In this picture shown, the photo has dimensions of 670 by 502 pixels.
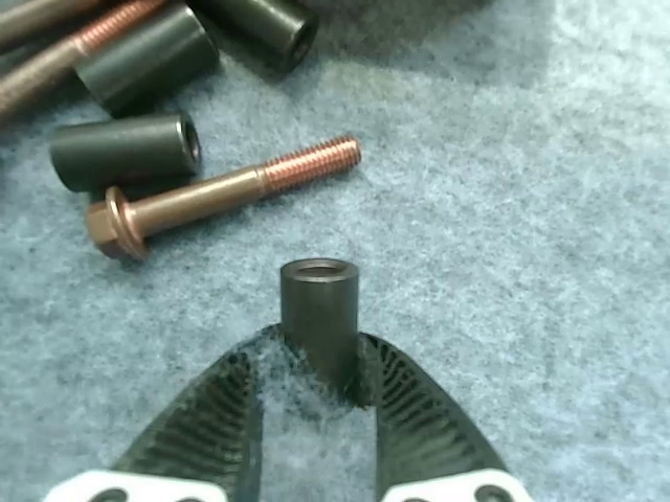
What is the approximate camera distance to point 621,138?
0.476 ft

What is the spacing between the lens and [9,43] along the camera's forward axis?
126mm

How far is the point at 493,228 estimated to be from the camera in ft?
0.466

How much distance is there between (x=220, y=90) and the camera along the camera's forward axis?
0.454 feet

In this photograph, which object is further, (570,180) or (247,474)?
(570,180)

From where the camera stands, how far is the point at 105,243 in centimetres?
12.2

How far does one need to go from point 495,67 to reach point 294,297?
0.316ft

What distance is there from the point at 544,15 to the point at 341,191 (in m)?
0.083

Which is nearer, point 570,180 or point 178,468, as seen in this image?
point 178,468

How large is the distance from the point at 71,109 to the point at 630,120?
0.166 metres

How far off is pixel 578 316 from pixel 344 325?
0.264ft

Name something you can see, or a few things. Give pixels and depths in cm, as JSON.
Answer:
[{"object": "loose sleeve", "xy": [127, 152], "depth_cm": 12.2}, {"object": "black sleeve", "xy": [319, 303], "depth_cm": 9.9}]

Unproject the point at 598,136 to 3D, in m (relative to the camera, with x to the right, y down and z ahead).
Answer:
(0.077, -0.035, 0.145)

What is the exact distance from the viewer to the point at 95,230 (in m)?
0.121

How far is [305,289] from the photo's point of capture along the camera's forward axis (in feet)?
0.323

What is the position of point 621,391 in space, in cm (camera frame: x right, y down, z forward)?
(8.2, 4.2, 14.2)

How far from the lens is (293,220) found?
0.454ft
